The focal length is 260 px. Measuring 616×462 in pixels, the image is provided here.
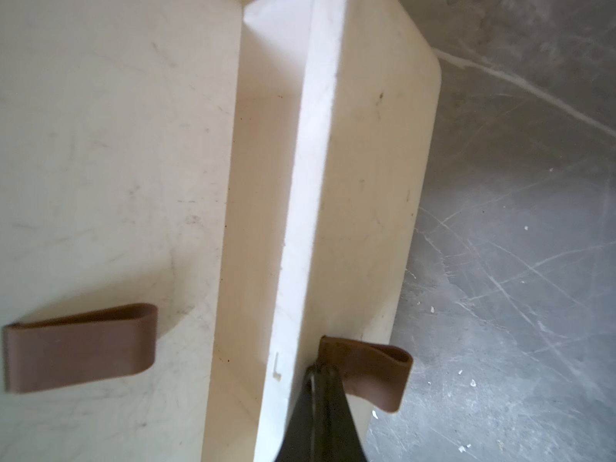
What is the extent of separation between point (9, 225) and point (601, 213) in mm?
251

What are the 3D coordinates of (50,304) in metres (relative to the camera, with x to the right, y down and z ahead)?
(-0.073, 0.019, 0.075)

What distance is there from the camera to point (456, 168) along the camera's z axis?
190 millimetres

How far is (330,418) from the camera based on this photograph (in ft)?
0.227

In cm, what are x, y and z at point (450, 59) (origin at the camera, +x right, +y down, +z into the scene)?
(10.7, -12.0, 19.4)

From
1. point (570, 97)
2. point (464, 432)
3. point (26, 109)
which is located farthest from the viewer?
point (464, 432)

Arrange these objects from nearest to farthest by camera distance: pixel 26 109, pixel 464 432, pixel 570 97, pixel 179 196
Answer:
pixel 26 109, pixel 179 196, pixel 570 97, pixel 464 432

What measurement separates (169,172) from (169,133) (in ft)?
0.040

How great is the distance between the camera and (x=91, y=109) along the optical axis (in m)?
0.075

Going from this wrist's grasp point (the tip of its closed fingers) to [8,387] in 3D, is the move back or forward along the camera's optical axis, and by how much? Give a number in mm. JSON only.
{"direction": "back", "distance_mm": 22}

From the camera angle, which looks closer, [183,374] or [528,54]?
[183,374]

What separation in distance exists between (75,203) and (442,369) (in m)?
0.235

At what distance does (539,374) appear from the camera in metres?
0.158

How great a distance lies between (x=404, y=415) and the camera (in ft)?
0.716

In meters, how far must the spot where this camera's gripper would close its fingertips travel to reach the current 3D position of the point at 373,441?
0.203

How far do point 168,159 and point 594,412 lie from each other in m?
0.247

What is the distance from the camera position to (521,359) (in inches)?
6.48

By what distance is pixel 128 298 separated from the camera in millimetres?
89

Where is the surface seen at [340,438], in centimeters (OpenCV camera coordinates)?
(0.8, 4.7, 6.3)

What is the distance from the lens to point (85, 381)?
0.080m

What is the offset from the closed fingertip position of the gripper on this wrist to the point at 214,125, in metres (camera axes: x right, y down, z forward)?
(-0.039, -0.089, 0.006)

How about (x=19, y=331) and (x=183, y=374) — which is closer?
(x=19, y=331)

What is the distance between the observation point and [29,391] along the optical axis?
0.074 metres

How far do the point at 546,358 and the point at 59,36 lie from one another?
258mm

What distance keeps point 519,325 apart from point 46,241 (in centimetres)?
23.6

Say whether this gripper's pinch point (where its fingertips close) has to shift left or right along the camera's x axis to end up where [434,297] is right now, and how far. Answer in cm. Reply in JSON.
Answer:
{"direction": "right", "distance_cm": 9.7}
